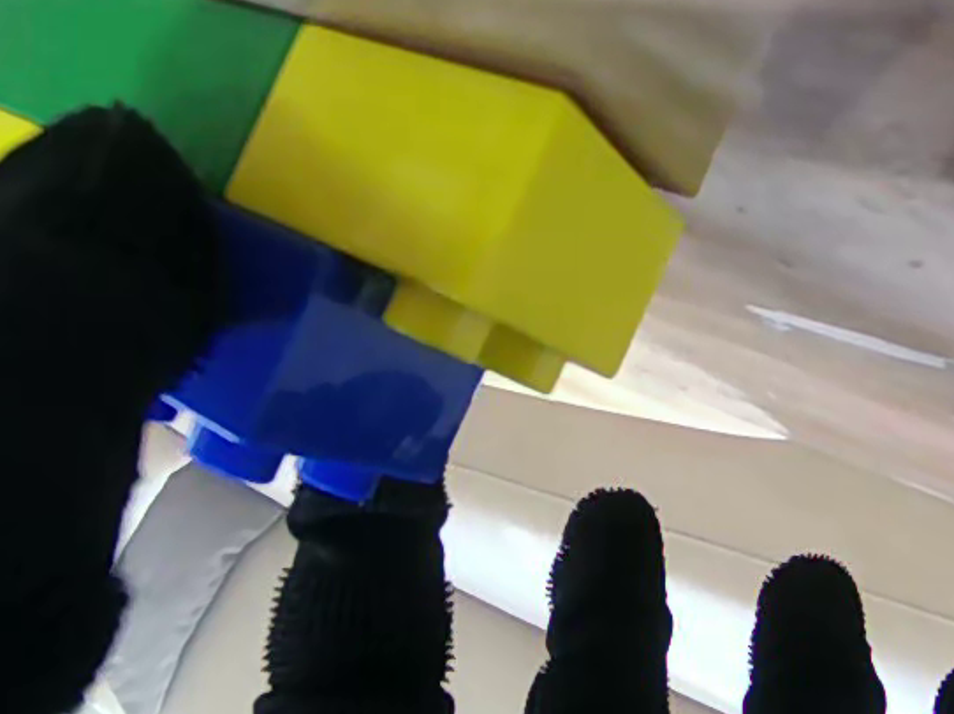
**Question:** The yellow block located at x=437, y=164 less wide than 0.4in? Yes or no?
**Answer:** No.

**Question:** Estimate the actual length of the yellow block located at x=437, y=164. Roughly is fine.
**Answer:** 4cm.

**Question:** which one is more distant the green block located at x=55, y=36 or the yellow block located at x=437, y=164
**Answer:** The green block.

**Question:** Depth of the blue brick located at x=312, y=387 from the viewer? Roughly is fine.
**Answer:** 9cm.

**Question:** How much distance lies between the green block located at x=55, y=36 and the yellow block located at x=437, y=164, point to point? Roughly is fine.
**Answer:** 6cm.

